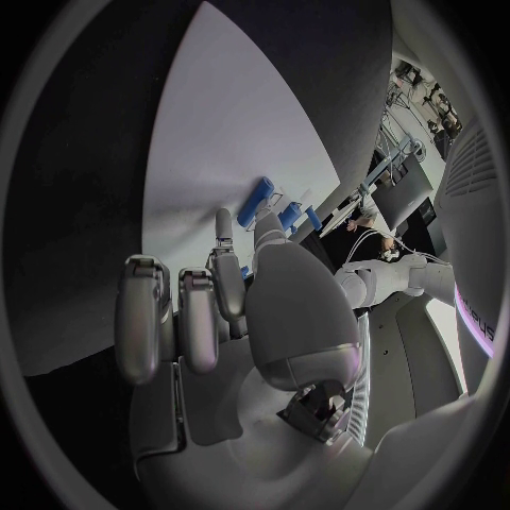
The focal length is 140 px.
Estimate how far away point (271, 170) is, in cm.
12.7
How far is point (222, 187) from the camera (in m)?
0.109
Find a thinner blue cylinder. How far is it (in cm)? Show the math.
Pixel: (265, 188)
Edges: (239, 223), (270, 181)
Size in the image = √((270 - 239)² + (223 - 181)²) = 52 px
True size ≈ 4.8 cm
Depth = focal length × true size / size in the image = 140 × 4.8 / 52 = 12.9 cm
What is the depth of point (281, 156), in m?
0.117
